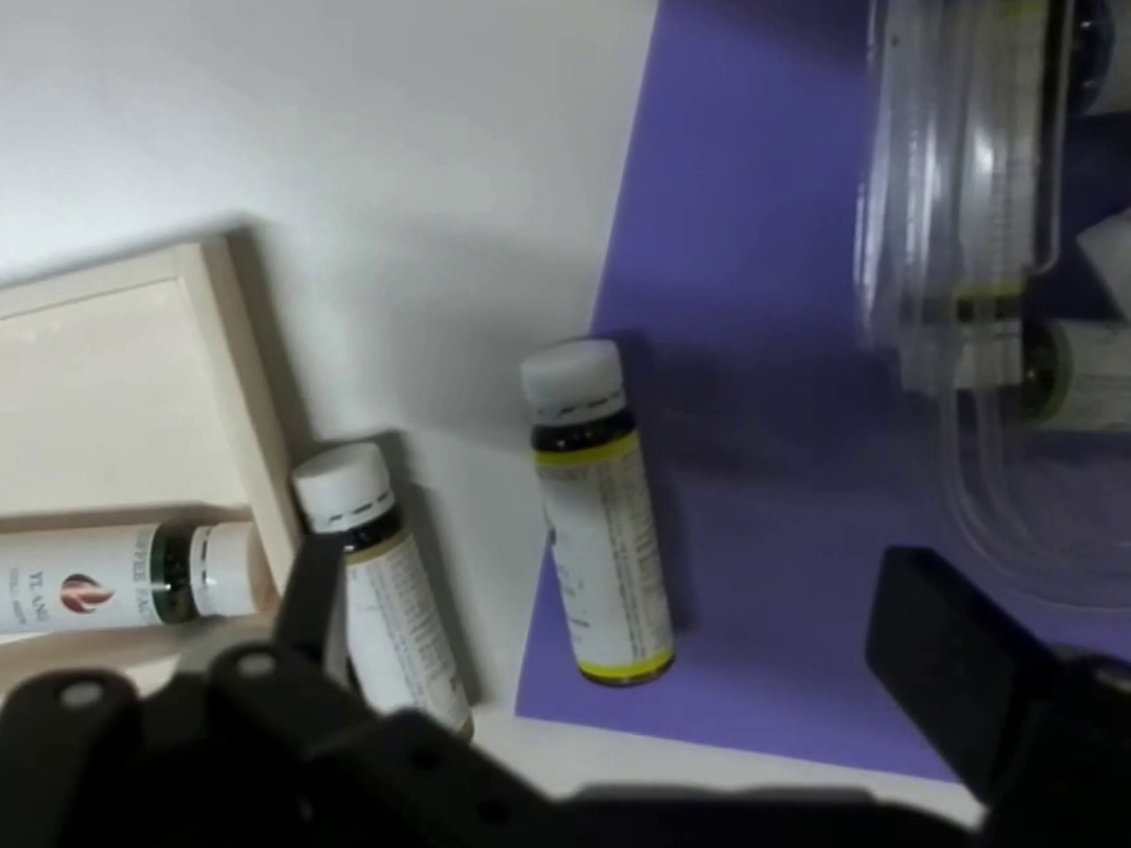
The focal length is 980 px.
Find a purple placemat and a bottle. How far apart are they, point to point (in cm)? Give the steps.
Purple placemat: at (785, 457), depth ~ 23.5 cm
Bottle: at (590, 468), depth ~ 21.4 cm
Gap in the image plane ~ 5.0 cm
Depth gap = 23.5 - 21.4 = 2.1 cm
Straight-line distance = sqrt(gap in the image plane**2 + depth gap**2) = sqrt(5.0**2 + 2.1**2) = 5.4 cm
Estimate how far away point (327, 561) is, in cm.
14.4
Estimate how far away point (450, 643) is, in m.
0.254
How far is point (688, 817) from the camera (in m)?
0.094
